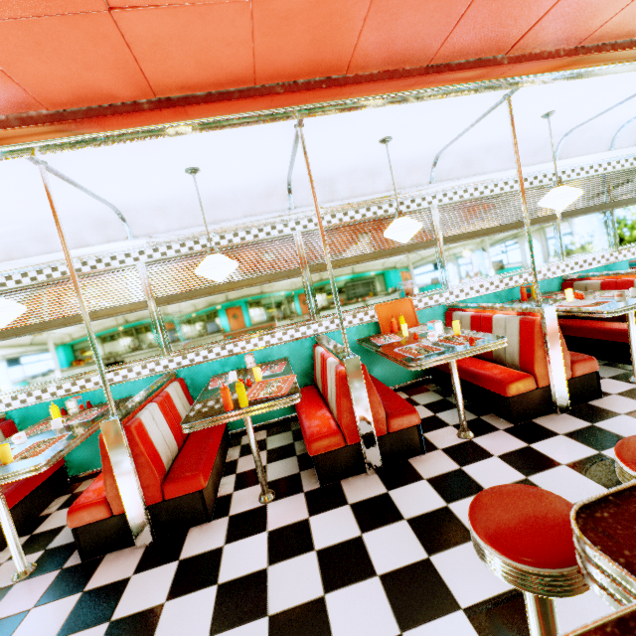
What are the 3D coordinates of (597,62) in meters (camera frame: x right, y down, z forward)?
(2.32, -2.12, 2.63)

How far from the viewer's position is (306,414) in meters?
3.36

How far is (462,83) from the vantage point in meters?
2.46

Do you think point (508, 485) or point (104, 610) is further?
point (104, 610)

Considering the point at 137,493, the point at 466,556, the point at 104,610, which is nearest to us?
the point at 466,556

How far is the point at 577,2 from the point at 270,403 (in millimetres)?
3556

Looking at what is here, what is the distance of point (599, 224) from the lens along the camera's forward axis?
16.6 ft

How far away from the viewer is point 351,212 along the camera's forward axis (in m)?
4.36

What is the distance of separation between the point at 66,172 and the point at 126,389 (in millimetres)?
2562

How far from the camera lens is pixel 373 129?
10.1 ft

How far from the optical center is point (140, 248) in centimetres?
394

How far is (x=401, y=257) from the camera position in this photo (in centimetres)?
456

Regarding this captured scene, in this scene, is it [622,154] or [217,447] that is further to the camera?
[622,154]

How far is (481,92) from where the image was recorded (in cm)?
262

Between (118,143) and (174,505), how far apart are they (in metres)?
2.82

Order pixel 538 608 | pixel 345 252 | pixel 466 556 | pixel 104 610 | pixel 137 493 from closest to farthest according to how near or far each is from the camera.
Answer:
pixel 538 608
pixel 466 556
pixel 104 610
pixel 137 493
pixel 345 252

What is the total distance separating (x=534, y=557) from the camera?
963mm

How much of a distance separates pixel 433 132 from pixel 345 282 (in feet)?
6.62

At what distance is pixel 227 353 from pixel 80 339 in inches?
69.8

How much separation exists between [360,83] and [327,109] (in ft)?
0.97

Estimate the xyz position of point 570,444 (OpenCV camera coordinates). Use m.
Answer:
(2.14, 1.07, 2.69)

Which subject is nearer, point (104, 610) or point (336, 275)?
point (104, 610)

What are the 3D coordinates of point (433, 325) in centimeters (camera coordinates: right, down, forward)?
(129, 8, 355)
